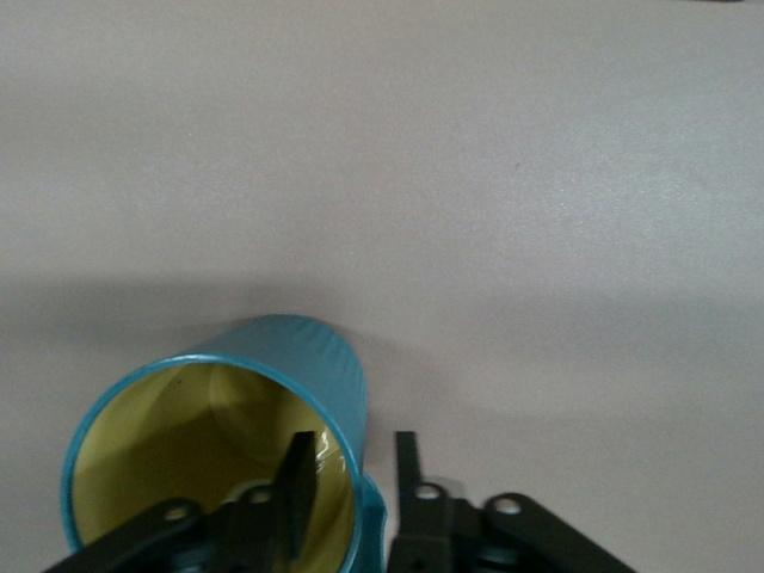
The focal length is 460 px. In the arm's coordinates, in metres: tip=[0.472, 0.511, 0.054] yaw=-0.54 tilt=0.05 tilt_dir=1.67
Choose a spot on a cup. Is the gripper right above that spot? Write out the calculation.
Cup: pixel (233, 443)
Going straight down, the gripper lands at: (354, 456)
Error right in the image ≈ -0.060 m
Error up in the image ≈ -0.014 m, after correcting for the viewing angle (in raw pixels, the point is above the landing spot)
Image right, in the arm's axes = (cos(yaw), sin(yaw)) = (cos(-0.54), sin(-0.54)) = (0.858, -0.514)
Image up, in the arm's axes = (-sin(yaw), cos(yaw)) = (0.514, 0.858)
Move = error right · image right + error up · image up = -0.060 · (0.858, -0.514) + (-0.014) · (0.514, 0.858) = (-0.059, 0.019) m
New position = tip + move = (0.472, 0.511) + (-0.059, 0.019) = (0.413, 0.530) m
Distance to move = √((-0.059)² + 0.019²) = 0.062 m
Lined up (within 0.02 m)? 0.062 ≥ 0.02, so no
